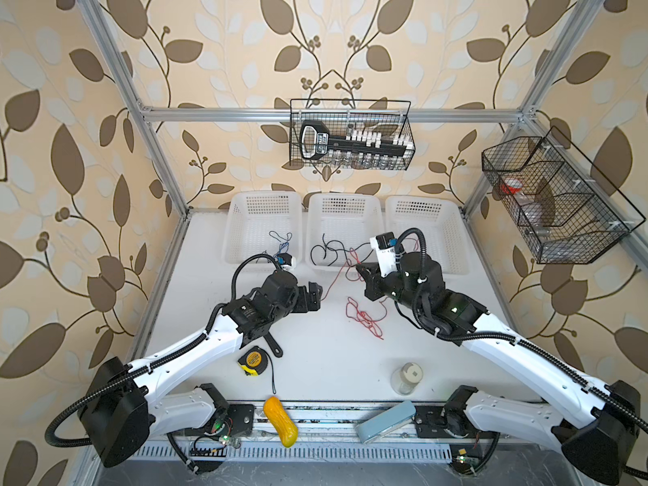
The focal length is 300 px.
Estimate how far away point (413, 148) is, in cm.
83.9
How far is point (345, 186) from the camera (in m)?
1.171
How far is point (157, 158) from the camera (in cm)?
104.0
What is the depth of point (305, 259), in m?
0.954
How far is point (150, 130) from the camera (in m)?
0.978
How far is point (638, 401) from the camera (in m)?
0.410
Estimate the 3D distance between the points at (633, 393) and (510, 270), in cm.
65.8
